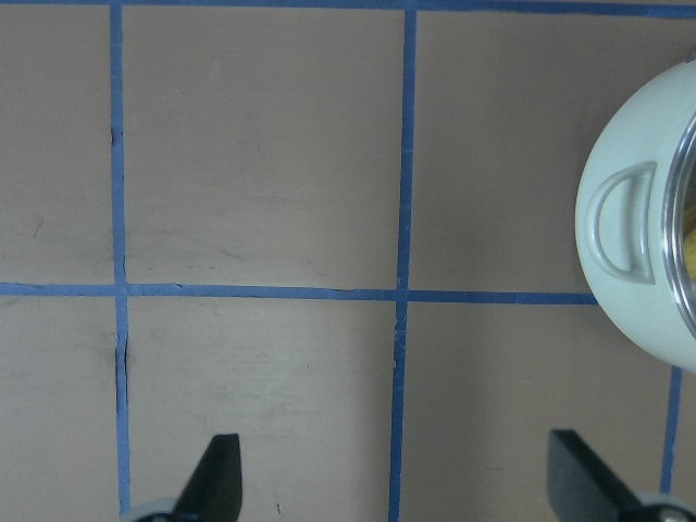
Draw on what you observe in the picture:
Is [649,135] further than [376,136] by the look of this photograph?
No

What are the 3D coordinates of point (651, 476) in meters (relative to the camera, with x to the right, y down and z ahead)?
(0.264, 0.191, 0.441)

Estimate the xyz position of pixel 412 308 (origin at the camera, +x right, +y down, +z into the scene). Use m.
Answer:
(0.051, 0.041, 0.427)

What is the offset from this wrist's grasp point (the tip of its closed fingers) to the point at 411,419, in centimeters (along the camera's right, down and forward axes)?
(3.9, 8.0, 27.6)

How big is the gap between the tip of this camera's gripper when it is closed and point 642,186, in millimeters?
240

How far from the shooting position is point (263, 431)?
438mm

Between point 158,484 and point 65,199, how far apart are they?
259 mm

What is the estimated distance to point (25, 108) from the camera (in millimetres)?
412

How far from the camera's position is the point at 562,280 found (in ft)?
1.392

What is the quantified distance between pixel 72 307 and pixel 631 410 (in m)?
0.489

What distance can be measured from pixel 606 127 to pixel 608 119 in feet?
0.135

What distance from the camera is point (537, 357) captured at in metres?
0.431

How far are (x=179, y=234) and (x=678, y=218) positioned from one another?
357 mm

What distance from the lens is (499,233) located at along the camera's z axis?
421 mm

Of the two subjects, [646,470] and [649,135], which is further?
[646,470]

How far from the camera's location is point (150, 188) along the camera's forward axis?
41.8 centimetres

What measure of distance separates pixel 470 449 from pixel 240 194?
0.969ft

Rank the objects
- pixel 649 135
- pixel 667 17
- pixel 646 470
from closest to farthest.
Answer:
pixel 649 135 → pixel 667 17 → pixel 646 470

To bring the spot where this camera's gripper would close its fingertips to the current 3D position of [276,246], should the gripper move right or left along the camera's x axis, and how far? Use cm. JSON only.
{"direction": "left", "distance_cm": 7.6}

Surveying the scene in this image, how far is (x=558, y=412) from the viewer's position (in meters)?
0.435

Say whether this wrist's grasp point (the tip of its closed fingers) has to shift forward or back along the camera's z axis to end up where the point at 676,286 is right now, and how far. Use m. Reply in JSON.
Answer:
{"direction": "forward", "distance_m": 0.130}

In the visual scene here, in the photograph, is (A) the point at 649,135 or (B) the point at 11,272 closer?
(A) the point at 649,135

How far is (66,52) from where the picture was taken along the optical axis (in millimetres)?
408

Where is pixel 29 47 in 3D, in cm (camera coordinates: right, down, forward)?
(-26.3, -17.4, 40.7)

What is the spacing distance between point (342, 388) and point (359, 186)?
17.4cm

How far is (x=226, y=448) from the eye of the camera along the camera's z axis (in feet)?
0.442

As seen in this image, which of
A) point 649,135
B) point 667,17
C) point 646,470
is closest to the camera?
point 649,135
